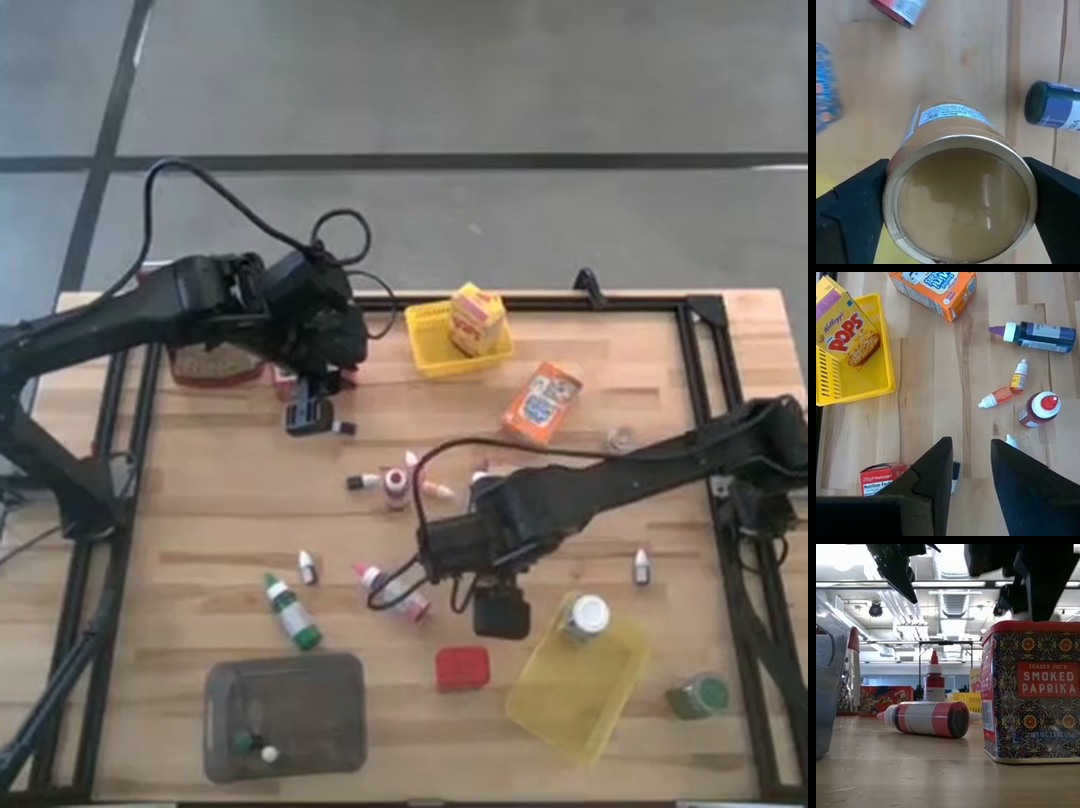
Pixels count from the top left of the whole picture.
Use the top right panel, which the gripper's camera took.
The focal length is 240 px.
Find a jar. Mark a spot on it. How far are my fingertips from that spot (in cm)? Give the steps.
Where the fingertips would meet: at (962, 170), depth ≈ 10.9 cm
Jar: at (958, 194), depth ≈ 8.8 cm
Ahead = object depth − fingertip depth = 8.8 − 10.9 = -2.1 cm
Right of the fingertips ≈ -0.3 cm
Down from the fingertips ≈ 0.5 cm
Total distance = √(ahead² + right² + down²) = √((-2.1)² + (-0.3)² + 0.5²) = 2.2 cm
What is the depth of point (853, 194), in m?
0.071
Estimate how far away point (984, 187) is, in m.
0.087
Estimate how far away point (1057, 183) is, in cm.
7.9
